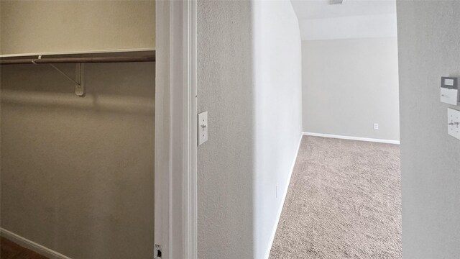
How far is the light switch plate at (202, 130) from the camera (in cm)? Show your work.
Opposite edges: (202, 112), (202, 144)
True size: about 10.6 cm
Size in pixels = 144 - 112 = 32 px
Focal length: about 240 px
Distance from the camera = focal length * true size / size in pixels = 240 * 10.6 / 32 = 79.5 cm
